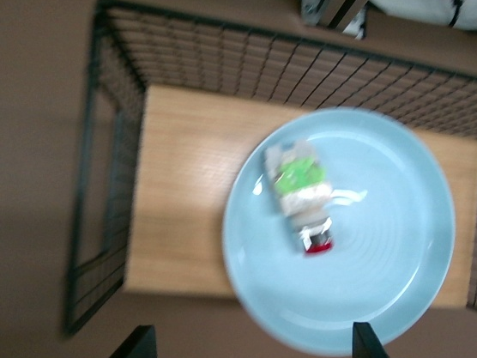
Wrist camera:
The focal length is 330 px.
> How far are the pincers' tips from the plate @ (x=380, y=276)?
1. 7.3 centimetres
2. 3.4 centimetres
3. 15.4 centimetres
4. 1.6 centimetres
3.
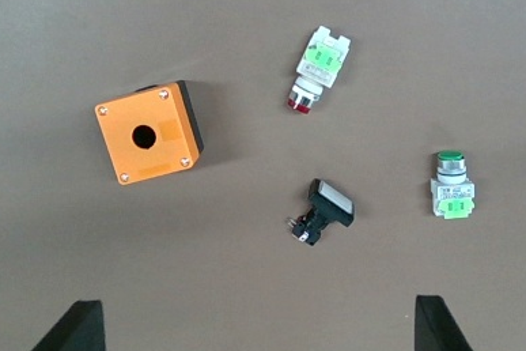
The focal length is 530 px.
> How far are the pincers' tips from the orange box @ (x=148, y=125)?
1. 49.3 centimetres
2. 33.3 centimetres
2.
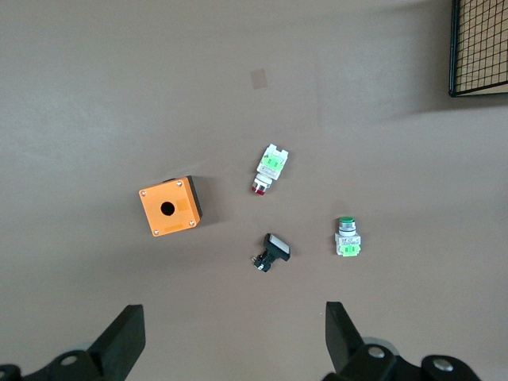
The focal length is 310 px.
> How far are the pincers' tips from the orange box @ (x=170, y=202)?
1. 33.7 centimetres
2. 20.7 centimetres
1.
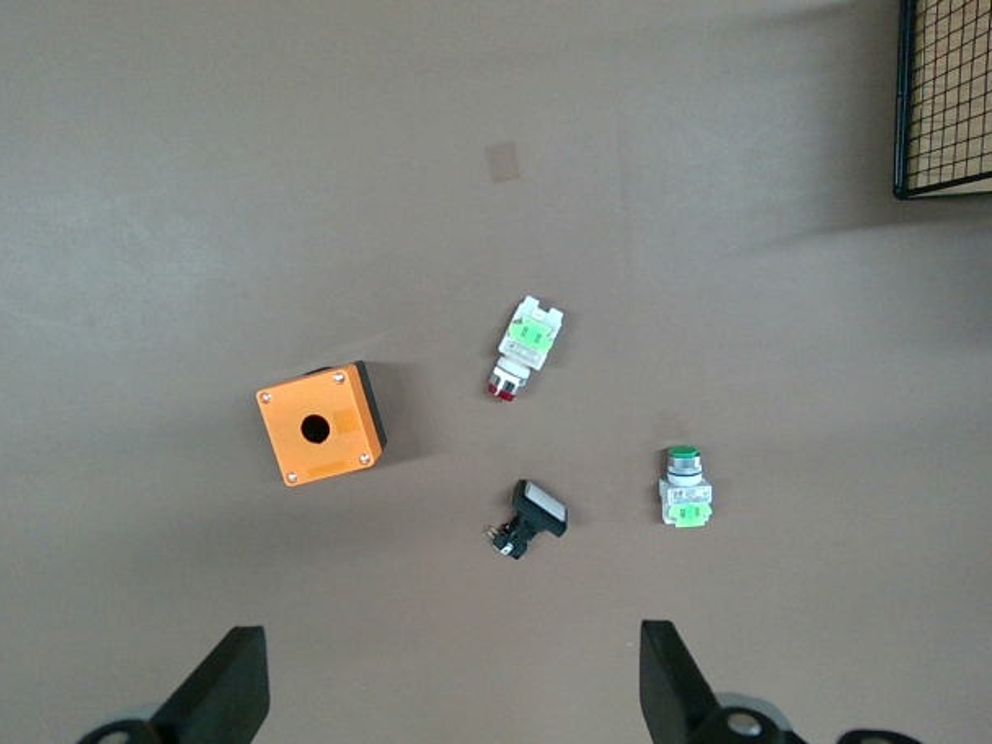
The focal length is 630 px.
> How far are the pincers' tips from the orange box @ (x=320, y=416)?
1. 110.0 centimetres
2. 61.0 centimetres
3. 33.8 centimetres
3.
